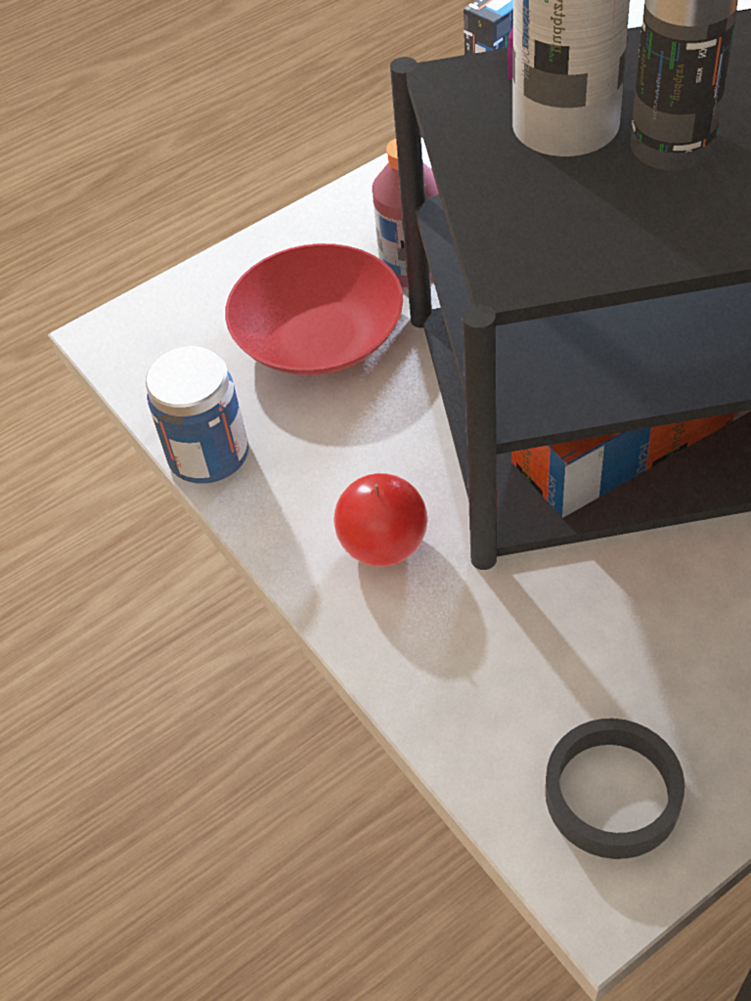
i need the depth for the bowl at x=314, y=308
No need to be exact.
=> It's roughly 1.20 m from the lens.
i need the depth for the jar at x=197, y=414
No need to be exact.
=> 1.02 m, roughly.
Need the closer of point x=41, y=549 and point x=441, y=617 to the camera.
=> That would be point x=441, y=617.
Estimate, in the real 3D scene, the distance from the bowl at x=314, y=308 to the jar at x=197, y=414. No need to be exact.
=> Straight line: 0.23 m.
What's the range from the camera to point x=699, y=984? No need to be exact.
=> Depth: 1.58 m.
